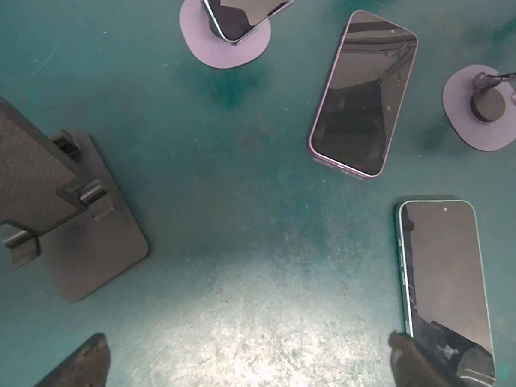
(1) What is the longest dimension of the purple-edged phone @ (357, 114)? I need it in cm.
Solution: It comes to about 15.0 centimeters.
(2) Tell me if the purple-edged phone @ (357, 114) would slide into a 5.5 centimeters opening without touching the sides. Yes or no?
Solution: no
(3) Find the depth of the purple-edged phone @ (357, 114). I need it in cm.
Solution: 26.8 centimeters from the camera.
